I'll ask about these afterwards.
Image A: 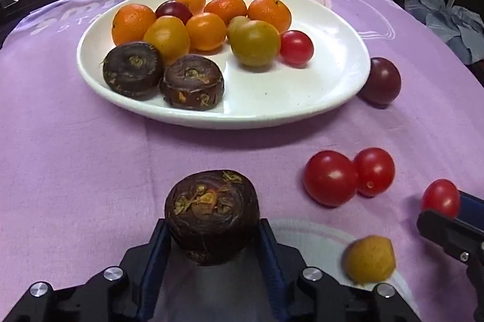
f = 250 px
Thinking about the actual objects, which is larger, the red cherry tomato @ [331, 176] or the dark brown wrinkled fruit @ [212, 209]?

The dark brown wrinkled fruit

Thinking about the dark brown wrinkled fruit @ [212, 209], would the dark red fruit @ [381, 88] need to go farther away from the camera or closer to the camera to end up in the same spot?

Closer

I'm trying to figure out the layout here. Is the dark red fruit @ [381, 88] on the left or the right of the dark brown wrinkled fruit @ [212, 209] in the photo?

Right

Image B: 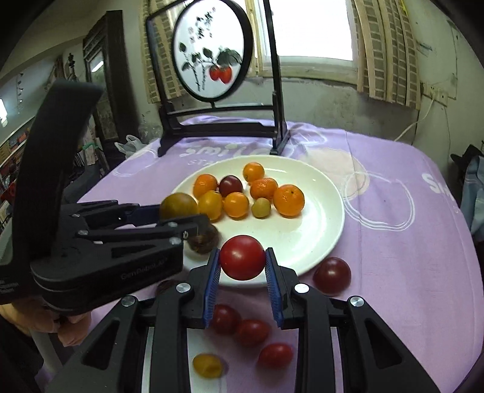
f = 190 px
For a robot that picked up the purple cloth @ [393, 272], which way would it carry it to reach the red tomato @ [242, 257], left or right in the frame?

Left

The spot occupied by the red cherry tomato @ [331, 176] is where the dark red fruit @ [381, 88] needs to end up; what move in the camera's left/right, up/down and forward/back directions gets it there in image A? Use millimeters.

Left 76 mm; down 67 mm; back 44 mm

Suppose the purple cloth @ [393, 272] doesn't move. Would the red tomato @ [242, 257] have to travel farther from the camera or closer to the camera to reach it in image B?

Farther

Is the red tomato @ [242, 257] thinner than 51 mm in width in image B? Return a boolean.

True

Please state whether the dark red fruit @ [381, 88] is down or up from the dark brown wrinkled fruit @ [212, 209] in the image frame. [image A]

Up

